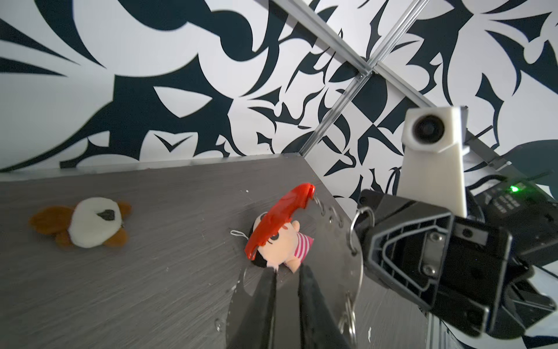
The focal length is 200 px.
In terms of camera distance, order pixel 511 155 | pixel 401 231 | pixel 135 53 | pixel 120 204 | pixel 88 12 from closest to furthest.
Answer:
pixel 401 231
pixel 88 12
pixel 135 53
pixel 120 204
pixel 511 155

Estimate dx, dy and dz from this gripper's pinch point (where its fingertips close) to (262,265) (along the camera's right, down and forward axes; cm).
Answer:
(-4.8, 14.0, 31.2)

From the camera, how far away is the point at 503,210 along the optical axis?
0.562ft

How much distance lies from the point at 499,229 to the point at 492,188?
2.92 inches

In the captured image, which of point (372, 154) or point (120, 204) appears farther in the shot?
point (372, 154)

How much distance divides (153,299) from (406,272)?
354 millimetres

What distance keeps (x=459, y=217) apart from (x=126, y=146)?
54.6 cm

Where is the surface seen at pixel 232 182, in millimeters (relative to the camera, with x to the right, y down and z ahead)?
(-154, 42, 555)

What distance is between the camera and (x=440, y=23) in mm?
620

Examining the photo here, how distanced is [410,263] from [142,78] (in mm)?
454

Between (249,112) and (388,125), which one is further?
(388,125)

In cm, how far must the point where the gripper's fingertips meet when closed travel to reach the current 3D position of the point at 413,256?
10.1

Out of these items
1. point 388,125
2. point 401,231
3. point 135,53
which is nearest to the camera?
point 401,231

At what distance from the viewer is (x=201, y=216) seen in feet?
1.428

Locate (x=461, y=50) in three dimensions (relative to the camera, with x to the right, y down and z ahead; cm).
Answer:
(53.4, -33.1, 59.4)

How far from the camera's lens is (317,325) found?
0.061 meters

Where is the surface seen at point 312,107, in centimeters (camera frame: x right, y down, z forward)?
(10.2, -21.2, 75.0)

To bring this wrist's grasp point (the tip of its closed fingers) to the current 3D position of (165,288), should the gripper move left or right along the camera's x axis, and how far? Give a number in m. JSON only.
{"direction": "left", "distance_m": 0.196}

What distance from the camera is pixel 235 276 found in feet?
1.289

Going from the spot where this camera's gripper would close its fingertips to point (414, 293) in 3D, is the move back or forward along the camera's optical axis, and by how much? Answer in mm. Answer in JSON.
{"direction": "forward", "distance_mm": 36}

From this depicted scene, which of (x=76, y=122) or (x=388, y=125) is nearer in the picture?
(x=76, y=122)

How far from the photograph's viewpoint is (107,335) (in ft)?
0.835

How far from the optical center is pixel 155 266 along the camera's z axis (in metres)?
0.329

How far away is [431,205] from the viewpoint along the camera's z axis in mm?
144

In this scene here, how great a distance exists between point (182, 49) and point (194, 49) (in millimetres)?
20

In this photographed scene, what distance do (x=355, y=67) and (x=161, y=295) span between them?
31.98 inches

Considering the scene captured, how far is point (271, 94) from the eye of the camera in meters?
0.569
